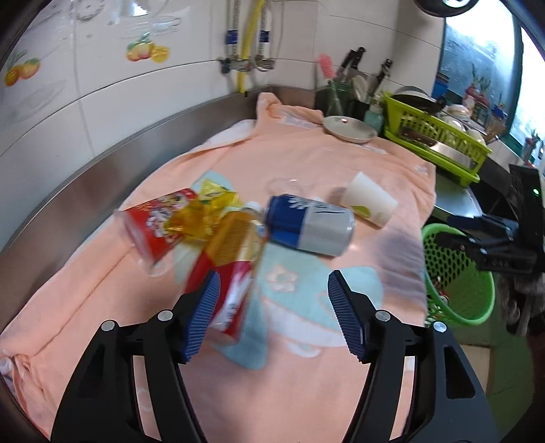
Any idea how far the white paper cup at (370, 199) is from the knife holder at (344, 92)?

approx. 56 cm

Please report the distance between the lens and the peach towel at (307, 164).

approx. 45 cm

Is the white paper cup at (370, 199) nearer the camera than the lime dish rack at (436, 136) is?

yes

